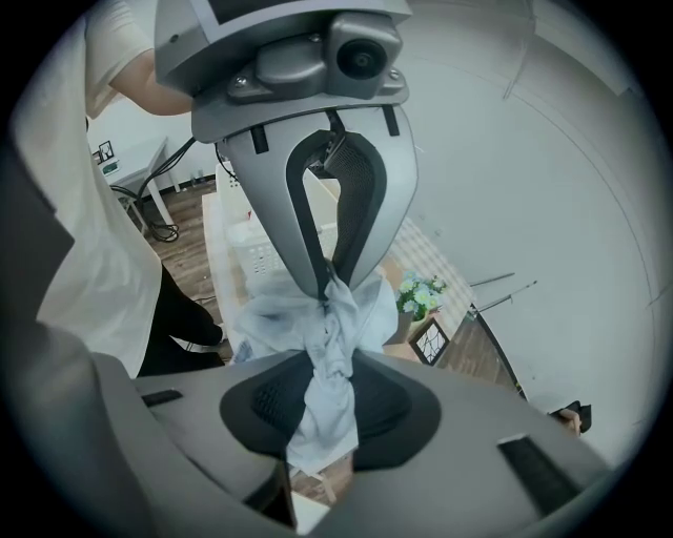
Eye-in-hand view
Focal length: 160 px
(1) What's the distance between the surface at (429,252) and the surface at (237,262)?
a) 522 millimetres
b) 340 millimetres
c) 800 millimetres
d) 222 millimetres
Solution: c
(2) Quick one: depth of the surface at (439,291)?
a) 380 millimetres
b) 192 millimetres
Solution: a
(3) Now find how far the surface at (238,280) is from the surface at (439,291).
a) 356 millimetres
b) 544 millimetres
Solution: b
